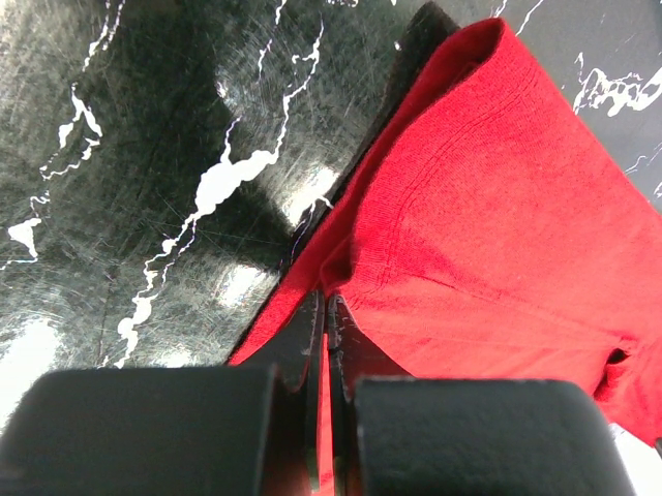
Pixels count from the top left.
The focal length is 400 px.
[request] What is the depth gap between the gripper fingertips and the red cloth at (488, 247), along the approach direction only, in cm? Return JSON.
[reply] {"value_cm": 4.3}
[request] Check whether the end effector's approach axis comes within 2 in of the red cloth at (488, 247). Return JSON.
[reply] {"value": false}
